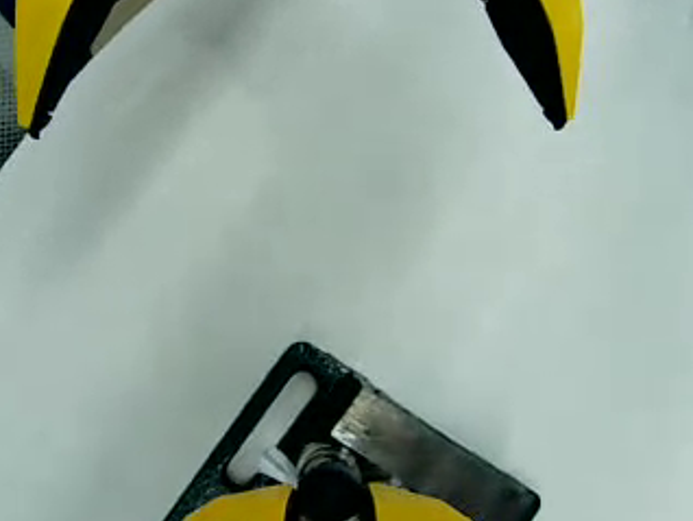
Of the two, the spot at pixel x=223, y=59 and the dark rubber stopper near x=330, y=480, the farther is the spot at pixel x=223, y=59.
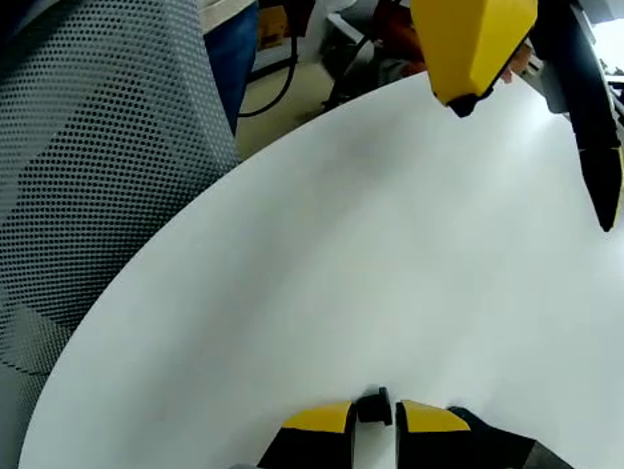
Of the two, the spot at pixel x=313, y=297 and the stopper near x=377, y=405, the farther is the spot at pixel x=313, y=297.
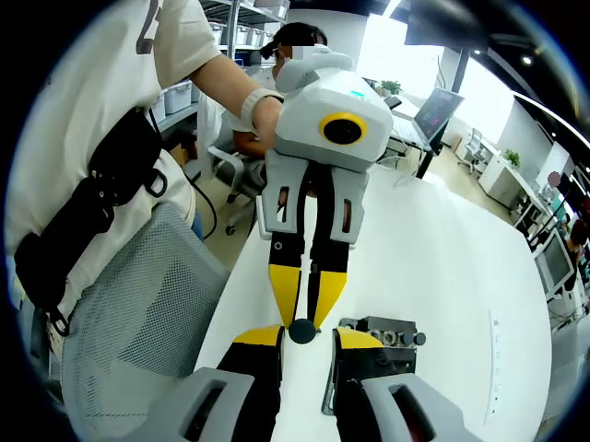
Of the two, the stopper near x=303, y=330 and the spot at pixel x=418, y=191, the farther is the spot at pixel x=418, y=191.
